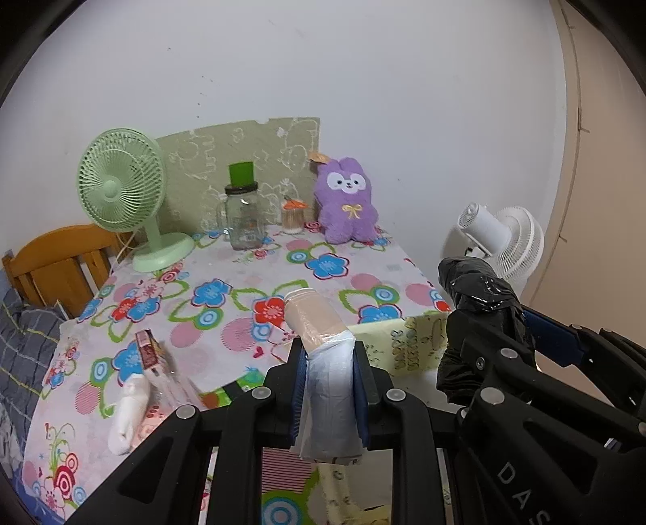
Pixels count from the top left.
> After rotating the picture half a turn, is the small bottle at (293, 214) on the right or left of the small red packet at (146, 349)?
Left.
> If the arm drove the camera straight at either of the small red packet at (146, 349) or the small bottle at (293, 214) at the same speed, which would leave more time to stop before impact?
The small bottle.
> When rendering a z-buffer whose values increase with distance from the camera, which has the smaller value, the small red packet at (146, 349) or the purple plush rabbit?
The small red packet.
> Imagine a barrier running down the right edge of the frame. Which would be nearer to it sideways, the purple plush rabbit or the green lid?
The purple plush rabbit.
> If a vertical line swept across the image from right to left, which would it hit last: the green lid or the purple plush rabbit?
The green lid.
